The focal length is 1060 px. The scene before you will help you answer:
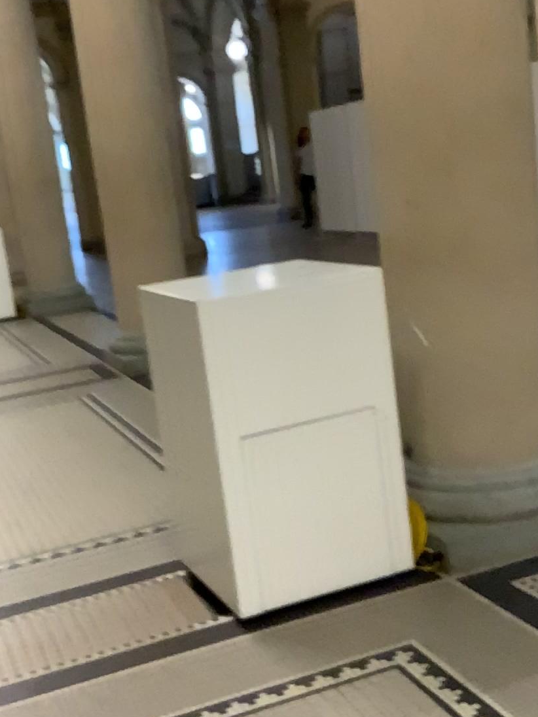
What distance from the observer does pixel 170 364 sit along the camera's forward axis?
321 centimetres

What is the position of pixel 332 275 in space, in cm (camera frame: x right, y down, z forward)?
(19, -25, 319)

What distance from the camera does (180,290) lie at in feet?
10.2

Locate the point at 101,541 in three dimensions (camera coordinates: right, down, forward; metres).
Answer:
(-0.64, 0.70, 4.03)

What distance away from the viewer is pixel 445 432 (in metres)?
3.51

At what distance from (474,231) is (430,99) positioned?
1.42 feet

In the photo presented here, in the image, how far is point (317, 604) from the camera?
10.6 ft

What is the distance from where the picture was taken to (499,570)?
132 inches

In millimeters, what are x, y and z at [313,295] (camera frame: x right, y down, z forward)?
(130, -187, 3139)

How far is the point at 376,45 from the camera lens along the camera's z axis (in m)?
3.30

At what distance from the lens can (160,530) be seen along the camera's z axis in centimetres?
405

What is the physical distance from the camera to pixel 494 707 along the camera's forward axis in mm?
2533

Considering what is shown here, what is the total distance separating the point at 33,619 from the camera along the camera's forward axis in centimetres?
338

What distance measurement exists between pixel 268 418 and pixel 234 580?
0.51 meters
